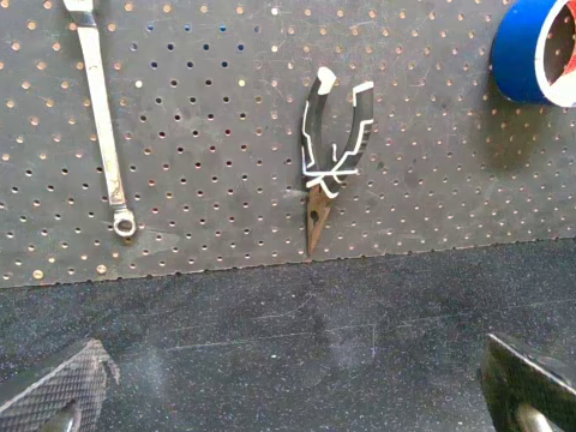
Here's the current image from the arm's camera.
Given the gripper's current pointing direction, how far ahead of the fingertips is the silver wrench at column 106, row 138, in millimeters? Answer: Estimated 213 mm.
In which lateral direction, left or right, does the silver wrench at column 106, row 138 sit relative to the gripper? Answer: Going by the photo, left.
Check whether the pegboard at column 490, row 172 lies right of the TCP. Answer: yes
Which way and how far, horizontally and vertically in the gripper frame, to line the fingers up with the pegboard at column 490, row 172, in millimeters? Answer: It's 183 mm right and 56 mm down in the gripper's frame.
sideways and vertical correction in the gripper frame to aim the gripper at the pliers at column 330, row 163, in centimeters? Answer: The alignment correction needed for the pliers at column 330, row 163 in the gripper's frame is 2.4 cm right and 3.7 cm down.
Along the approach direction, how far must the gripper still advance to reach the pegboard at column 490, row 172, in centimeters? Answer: Approx. 30.1 cm.
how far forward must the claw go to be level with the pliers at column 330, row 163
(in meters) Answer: Around 0.260 m to go.
